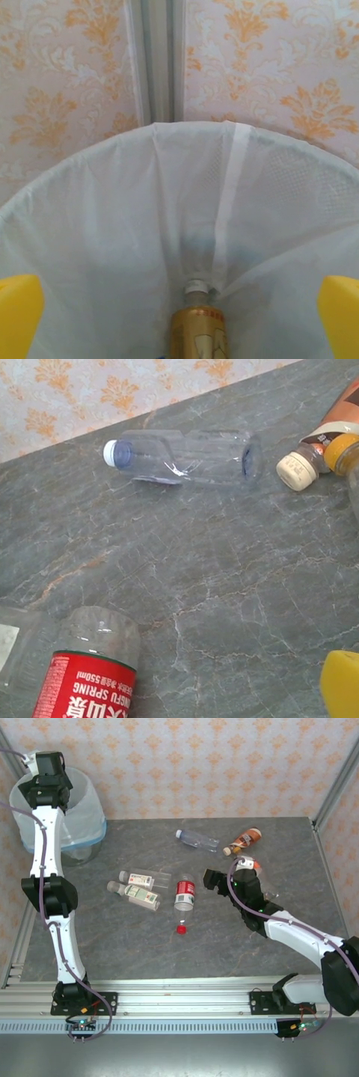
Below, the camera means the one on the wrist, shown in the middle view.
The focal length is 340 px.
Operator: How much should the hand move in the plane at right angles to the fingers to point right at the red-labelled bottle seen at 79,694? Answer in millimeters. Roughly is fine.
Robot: 48 millimeters to the left, 115 millimeters down
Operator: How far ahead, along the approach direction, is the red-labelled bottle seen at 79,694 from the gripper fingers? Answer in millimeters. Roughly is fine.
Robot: around 85 millimeters
